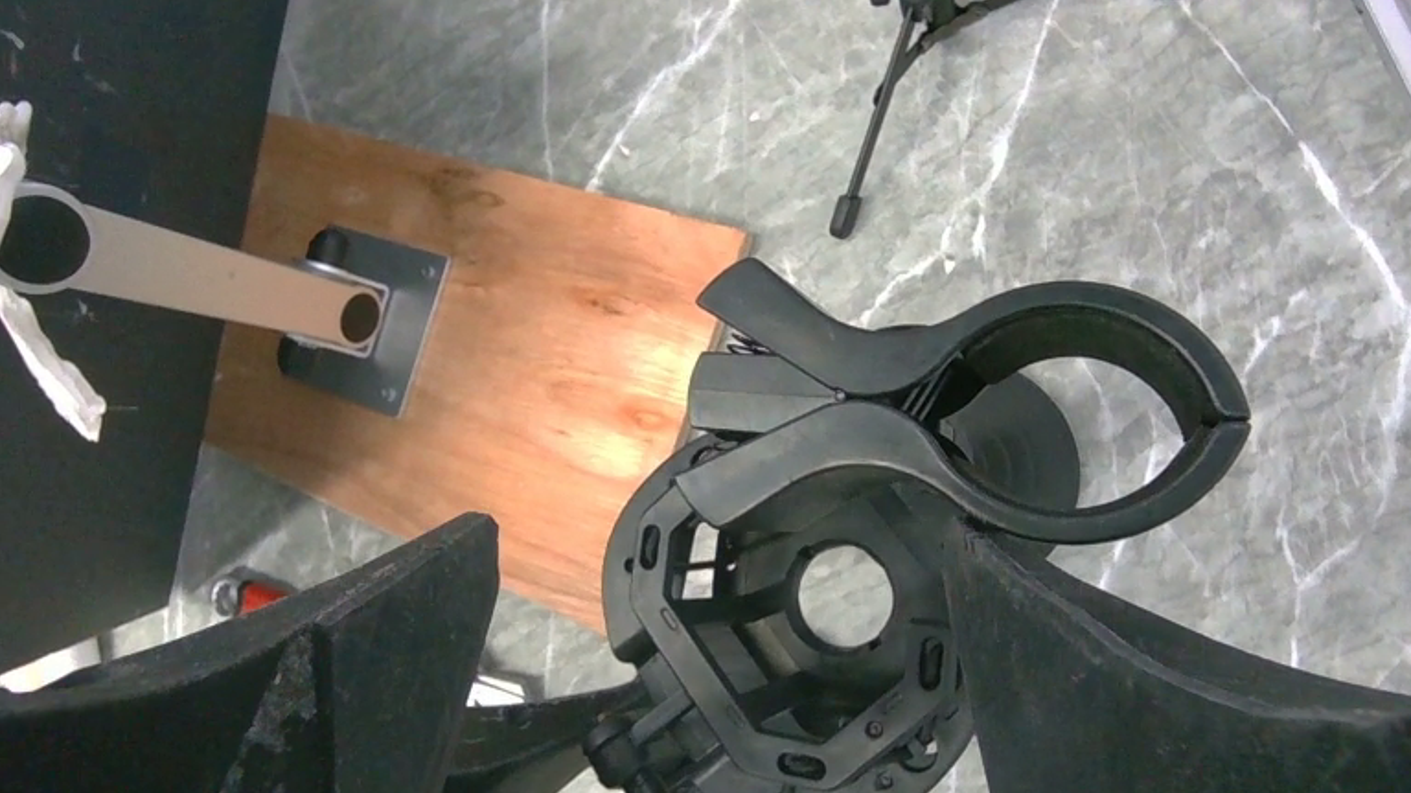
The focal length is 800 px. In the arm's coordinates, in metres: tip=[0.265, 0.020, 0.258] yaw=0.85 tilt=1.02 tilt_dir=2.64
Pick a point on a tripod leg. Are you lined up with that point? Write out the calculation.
Tripod leg: at (887, 91)
Going straight down, the gripper lands at: (744, 528)
Offset right in the picture ≈ 0.000 m
Offset up in the picture ≈ 0.197 m
Picture right, in the arm's axes = (cos(yaw), sin(yaw)) = (cos(0.85), sin(0.85)) = (0.660, 0.751)
Picture up, in the arm's axes = (-sin(yaw), cos(yaw)) = (-0.751, 0.660)
Move = offset right * picture right + offset up * picture up = 0.000 * (0.660, 0.751) + 0.197 * (-0.751, 0.660) = (-0.148, 0.130) m
Goal = tip + move = (0.265, 0.020) + (-0.148, 0.130) = (0.117, 0.150) m
Distance to move = sqrt((-0.148)^2 + 0.130^2) = 0.197 m
Lined up (within 0.02 m)? 0.197 >= 0.02, so no
